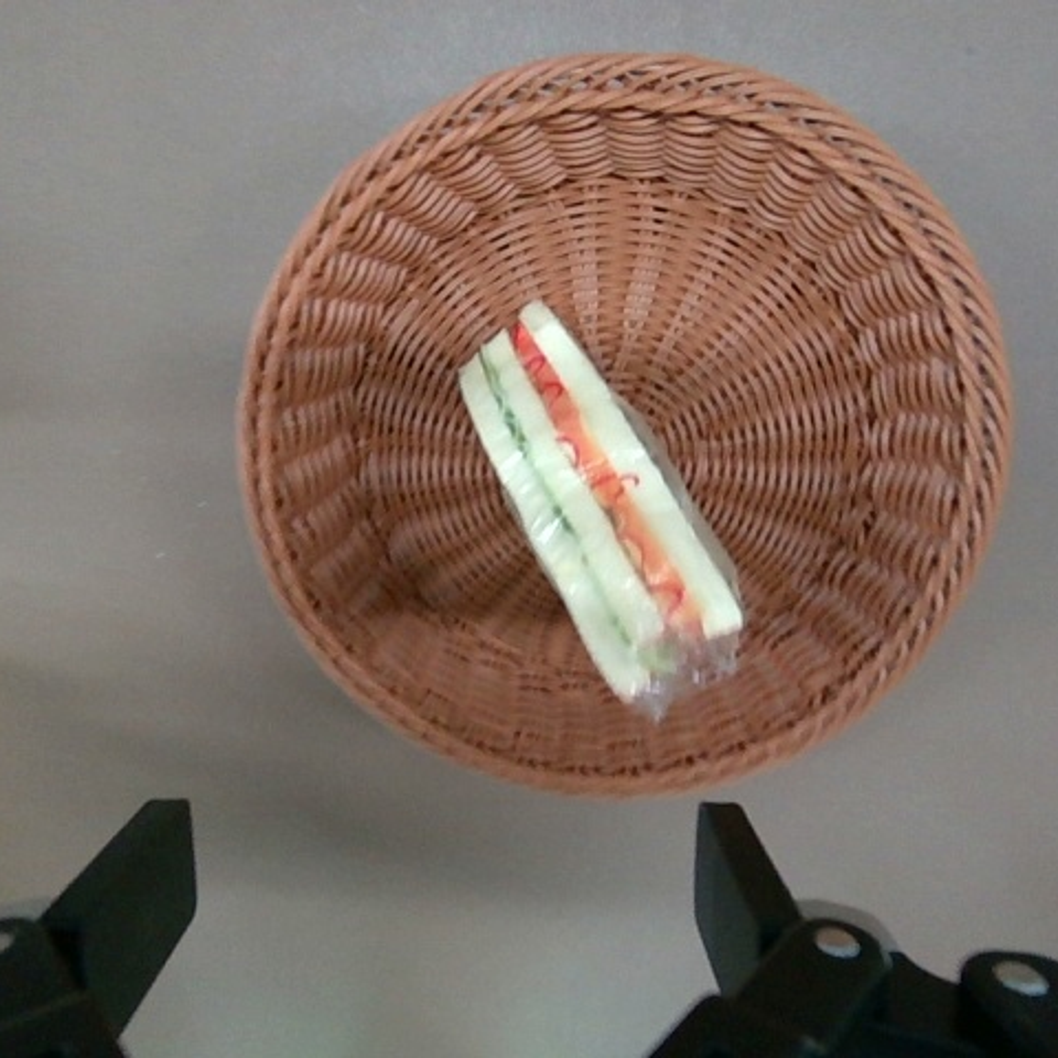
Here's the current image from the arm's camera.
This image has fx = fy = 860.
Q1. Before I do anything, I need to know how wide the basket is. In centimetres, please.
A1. roughly 28.7 centimeters

